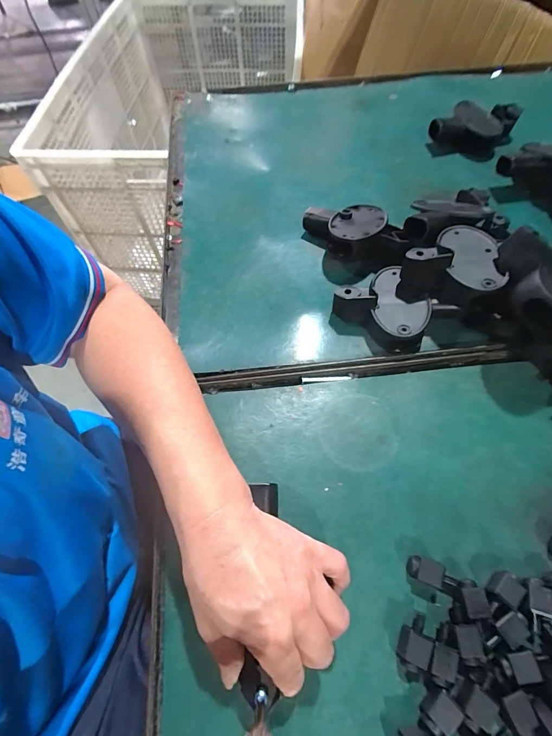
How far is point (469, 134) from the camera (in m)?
0.553
